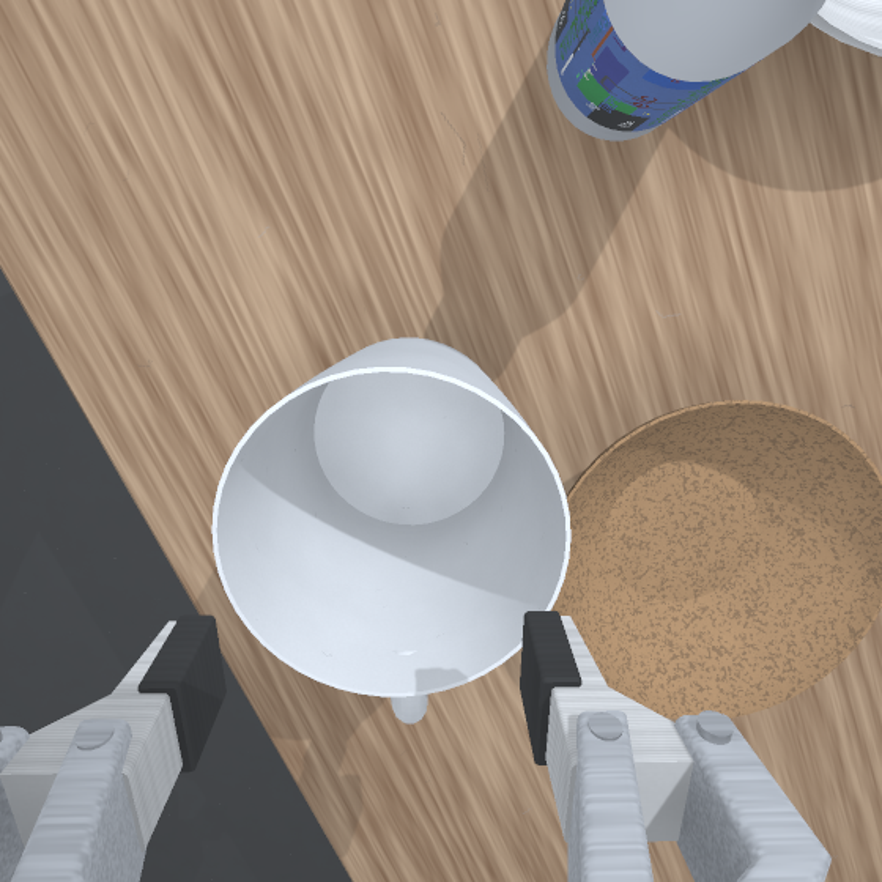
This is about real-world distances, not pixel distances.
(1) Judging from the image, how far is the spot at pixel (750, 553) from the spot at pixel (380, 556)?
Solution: 0.15m
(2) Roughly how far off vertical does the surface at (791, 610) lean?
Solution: 45°
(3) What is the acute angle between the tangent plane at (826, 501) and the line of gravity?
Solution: 44°
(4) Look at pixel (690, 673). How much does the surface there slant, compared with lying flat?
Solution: 49°
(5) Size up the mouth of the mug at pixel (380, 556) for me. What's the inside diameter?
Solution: 0.08m
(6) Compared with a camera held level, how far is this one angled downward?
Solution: 75°
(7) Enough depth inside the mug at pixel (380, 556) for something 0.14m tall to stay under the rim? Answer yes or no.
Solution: no
